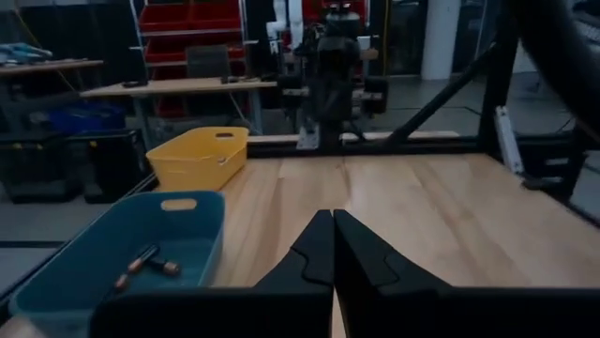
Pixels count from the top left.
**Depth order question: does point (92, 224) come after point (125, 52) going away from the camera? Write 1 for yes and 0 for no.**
0

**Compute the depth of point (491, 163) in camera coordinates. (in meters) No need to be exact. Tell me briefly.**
The camera is 0.6 m from point (491, 163).

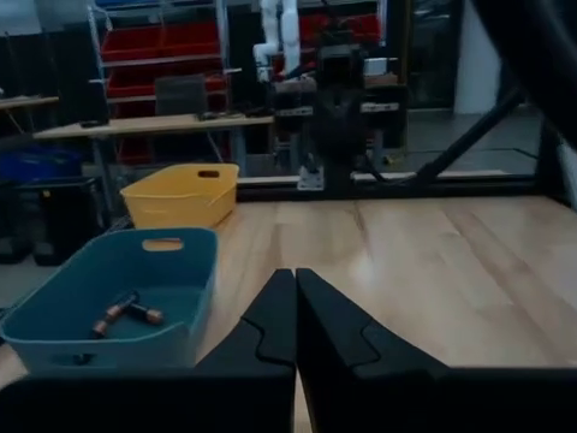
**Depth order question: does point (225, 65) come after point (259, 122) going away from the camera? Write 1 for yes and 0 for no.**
1

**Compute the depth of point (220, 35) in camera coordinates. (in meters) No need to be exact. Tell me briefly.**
The camera is 3.5 m from point (220, 35).

